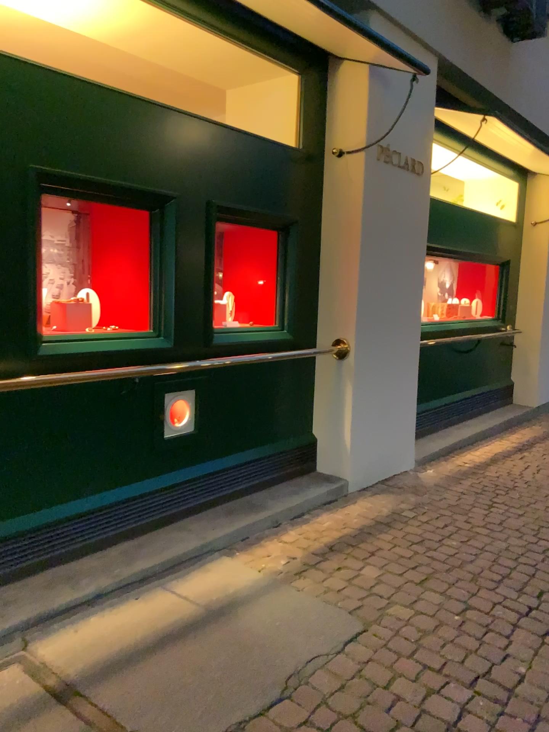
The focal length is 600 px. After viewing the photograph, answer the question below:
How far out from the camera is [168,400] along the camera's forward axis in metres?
3.19

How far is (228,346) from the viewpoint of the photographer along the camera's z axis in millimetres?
3564

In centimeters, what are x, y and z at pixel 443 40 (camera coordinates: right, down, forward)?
(131, -245, 463)

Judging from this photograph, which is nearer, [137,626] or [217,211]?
[137,626]

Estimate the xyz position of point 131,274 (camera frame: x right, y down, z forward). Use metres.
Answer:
(-0.77, -0.45, 3.27)

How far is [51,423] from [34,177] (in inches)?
41.2

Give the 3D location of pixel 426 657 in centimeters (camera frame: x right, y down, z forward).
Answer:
(58, 114, 229)

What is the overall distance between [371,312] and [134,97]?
2.08m

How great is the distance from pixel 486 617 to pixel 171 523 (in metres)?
1.59

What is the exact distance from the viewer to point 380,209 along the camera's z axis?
13.8 ft

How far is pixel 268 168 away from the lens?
12.0 feet

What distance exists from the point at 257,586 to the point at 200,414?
3.42 ft

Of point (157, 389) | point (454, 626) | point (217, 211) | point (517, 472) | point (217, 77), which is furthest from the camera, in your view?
point (517, 472)

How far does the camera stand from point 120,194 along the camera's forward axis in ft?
9.27

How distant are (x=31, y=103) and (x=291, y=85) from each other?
2.01 metres

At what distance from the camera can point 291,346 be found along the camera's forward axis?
3.99 m

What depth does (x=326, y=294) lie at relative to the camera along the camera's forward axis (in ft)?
13.6

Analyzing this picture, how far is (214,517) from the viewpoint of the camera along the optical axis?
3.34m

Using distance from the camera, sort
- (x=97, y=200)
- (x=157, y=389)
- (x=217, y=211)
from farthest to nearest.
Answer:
(x=217, y=211) > (x=157, y=389) > (x=97, y=200)

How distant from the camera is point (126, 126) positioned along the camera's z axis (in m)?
2.80

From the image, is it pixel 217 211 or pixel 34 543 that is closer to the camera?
pixel 34 543

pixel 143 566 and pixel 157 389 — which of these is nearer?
pixel 143 566

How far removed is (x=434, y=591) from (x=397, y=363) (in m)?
2.08
